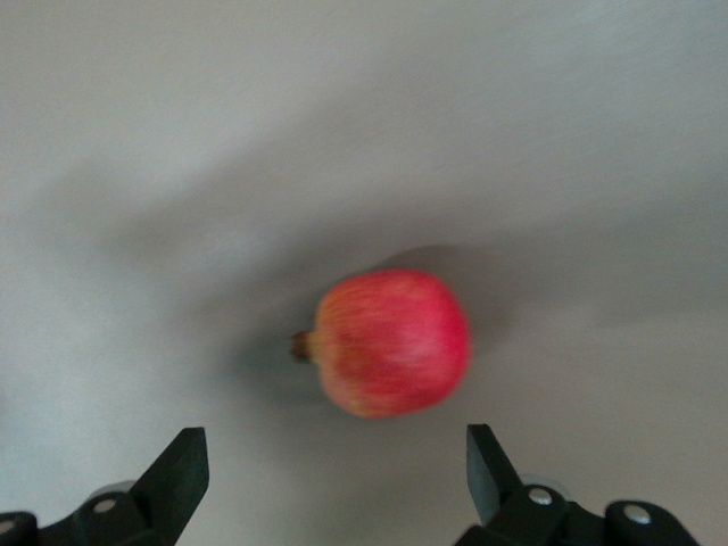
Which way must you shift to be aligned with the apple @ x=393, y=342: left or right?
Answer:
right
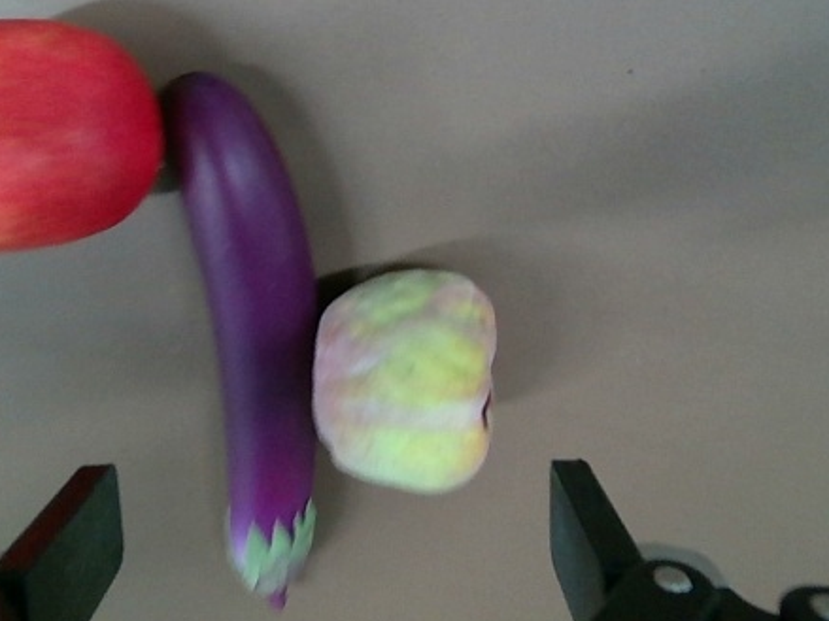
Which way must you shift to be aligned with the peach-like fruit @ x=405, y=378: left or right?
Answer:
right
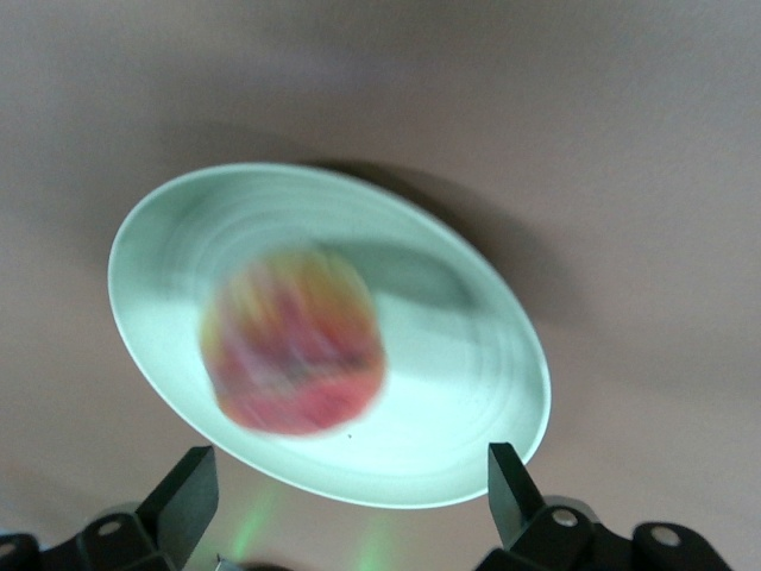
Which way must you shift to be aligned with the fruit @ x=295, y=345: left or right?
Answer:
left
